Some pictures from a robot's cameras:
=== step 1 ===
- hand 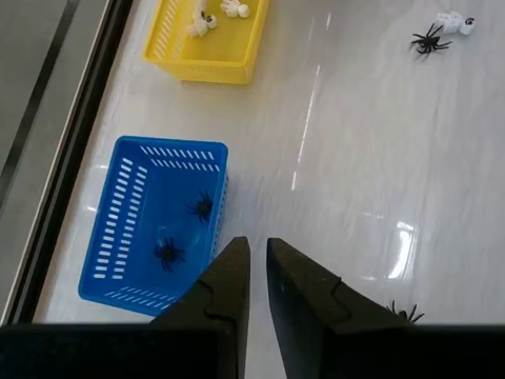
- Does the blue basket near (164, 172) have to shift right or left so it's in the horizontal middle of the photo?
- right
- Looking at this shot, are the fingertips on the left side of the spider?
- no
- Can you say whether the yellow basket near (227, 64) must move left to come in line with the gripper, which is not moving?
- no
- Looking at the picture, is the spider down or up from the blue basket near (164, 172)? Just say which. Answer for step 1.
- down
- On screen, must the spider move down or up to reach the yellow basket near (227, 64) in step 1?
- up
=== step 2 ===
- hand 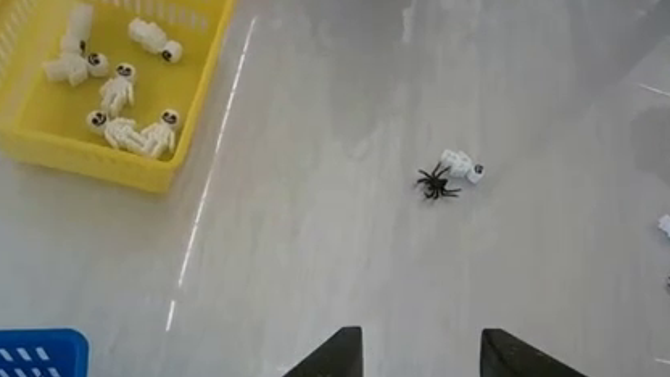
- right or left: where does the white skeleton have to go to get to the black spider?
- right
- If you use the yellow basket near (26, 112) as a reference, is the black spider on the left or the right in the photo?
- right
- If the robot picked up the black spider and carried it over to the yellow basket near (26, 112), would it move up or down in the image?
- up
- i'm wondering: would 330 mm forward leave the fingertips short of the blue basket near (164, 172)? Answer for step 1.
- no
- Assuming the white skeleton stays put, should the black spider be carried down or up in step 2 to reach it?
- up
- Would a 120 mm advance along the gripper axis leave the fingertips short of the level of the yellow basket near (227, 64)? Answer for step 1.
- yes
